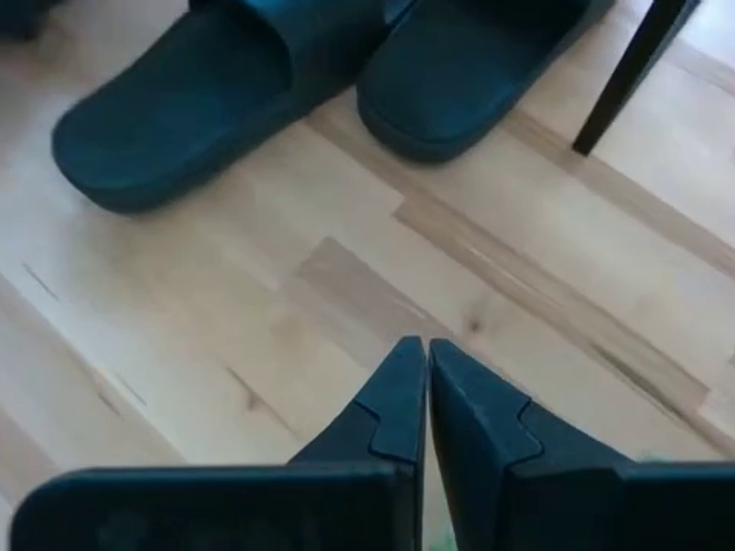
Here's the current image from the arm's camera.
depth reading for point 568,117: 285 millimetres
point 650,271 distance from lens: 257 millimetres
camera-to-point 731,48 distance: 289 millimetres
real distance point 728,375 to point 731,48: 199 millimetres
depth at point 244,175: 292 millimetres
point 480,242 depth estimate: 269 millimetres
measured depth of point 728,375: 240 millimetres
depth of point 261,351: 263 millimetres
